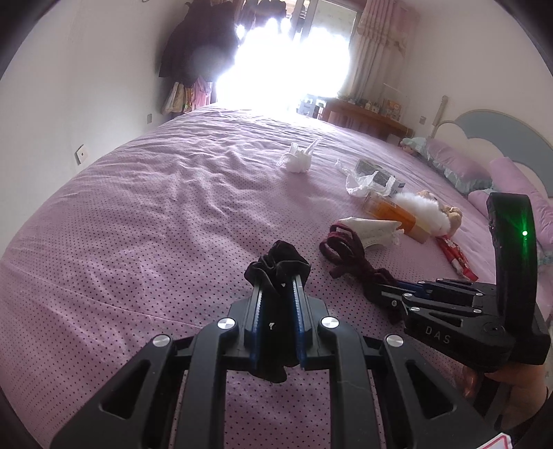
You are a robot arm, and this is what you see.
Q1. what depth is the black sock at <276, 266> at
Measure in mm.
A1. approx. 122 mm

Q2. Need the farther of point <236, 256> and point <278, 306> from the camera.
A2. point <236, 256>

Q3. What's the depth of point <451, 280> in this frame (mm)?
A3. approx. 153 mm

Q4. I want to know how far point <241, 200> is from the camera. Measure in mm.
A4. approx. 260 mm

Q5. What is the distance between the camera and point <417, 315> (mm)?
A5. approx. 111 mm

